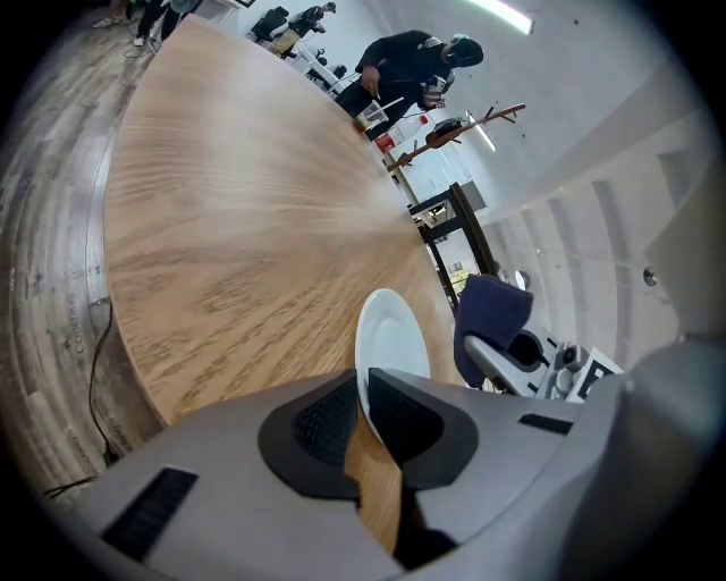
Q1. Range to the plate? (Unit: cm) Answer in a sentence.
A1. Looking through the camera, the plate is about 17.0 cm away.

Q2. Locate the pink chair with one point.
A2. I can't tell, because I don't see any pink chair.

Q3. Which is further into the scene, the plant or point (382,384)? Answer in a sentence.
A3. No plant in view, so I can't say.

Q4. Is point (363,437) in excess of 5 cm from the lens? Return a boolean.
A4. true

